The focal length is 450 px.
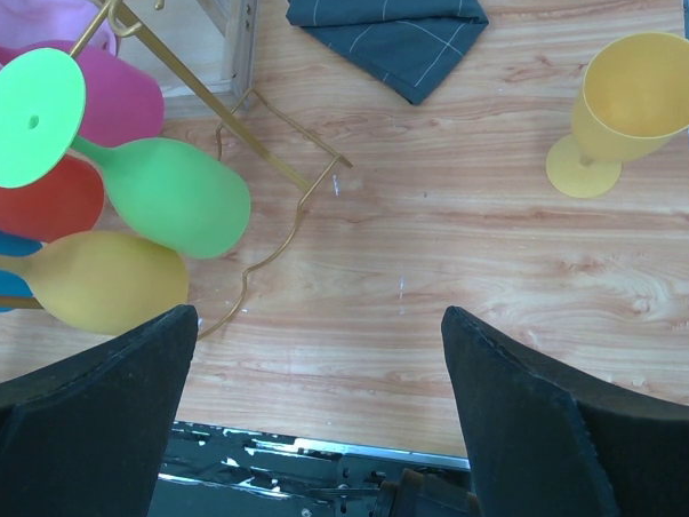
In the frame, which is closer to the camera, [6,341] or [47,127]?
[47,127]

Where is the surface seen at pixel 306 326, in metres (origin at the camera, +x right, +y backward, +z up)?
(-0.044, -0.517, -0.079)

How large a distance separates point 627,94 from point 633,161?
109mm

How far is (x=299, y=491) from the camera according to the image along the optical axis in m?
0.486

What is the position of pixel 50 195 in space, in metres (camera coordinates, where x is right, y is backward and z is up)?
(-0.236, -0.350, 0.051)

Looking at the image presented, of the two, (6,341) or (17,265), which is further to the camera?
(6,341)

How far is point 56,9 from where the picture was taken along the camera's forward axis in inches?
25.88

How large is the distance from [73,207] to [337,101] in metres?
0.329

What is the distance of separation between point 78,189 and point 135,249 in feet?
0.355

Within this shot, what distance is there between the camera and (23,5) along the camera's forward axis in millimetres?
655

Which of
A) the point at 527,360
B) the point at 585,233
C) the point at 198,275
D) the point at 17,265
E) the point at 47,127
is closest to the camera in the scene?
the point at 527,360

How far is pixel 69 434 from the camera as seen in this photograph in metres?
0.078

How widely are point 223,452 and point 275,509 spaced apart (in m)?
0.088

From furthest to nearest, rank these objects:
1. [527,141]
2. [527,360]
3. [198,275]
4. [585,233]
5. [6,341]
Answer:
1. [6,341]
2. [198,275]
3. [527,141]
4. [585,233]
5. [527,360]

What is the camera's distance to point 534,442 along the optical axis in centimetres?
8.3

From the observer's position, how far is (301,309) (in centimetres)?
52.3

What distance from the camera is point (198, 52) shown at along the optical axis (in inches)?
24.19

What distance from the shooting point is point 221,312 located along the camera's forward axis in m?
0.545

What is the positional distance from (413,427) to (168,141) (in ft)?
1.200

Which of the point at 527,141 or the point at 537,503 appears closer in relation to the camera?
the point at 537,503

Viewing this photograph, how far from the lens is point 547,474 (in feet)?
0.255

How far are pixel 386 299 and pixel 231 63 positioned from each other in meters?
0.343

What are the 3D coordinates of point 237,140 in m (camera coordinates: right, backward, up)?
(-0.141, -0.582, 0.156)
